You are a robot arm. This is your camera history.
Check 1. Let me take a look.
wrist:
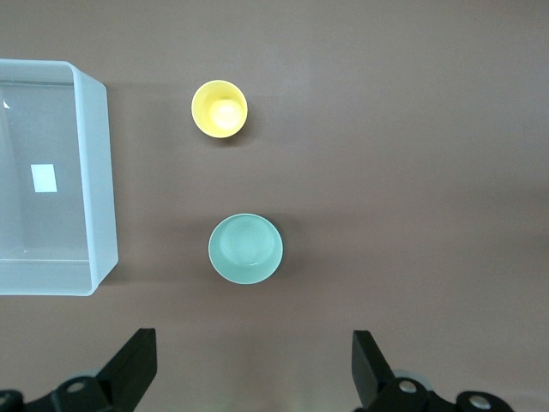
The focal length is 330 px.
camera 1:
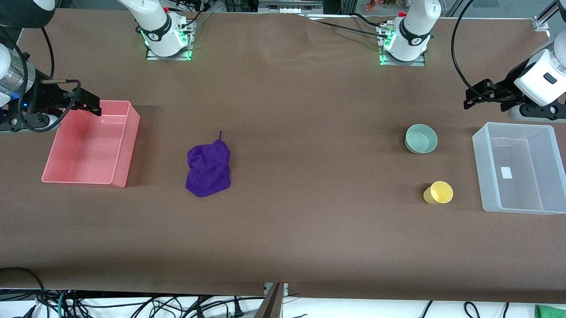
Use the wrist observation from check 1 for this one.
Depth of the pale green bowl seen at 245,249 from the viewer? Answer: about 576 millimeters
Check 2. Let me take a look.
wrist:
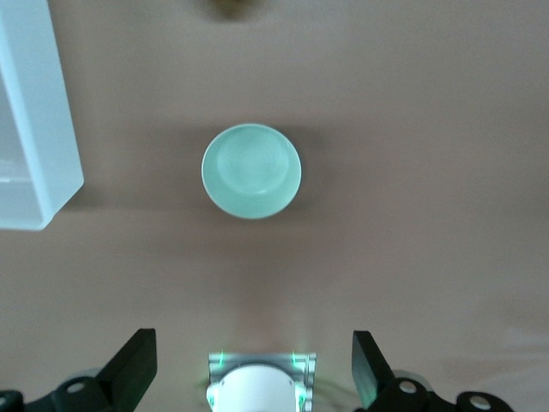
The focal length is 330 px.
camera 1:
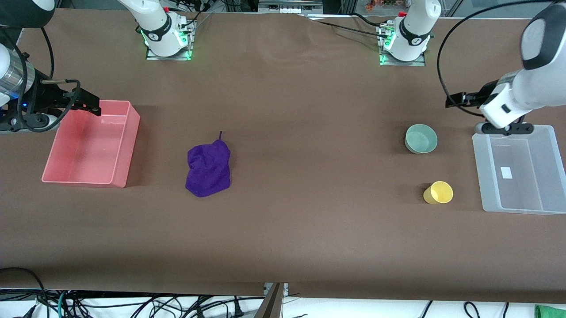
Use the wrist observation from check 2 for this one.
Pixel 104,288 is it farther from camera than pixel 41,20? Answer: yes
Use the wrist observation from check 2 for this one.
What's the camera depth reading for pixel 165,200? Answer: about 462 millimeters
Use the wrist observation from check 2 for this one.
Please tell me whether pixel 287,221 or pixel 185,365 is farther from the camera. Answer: pixel 185,365
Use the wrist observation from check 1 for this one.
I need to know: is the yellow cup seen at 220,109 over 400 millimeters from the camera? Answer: yes
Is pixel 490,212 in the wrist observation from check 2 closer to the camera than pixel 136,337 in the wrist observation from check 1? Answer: no
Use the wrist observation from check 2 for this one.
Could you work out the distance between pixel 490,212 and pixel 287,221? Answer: about 299 millimeters
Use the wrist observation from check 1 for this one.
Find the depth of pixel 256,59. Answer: about 519 millimeters
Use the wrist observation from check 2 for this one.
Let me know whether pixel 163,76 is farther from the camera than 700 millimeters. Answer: no
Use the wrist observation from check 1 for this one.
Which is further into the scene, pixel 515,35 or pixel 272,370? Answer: pixel 272,370
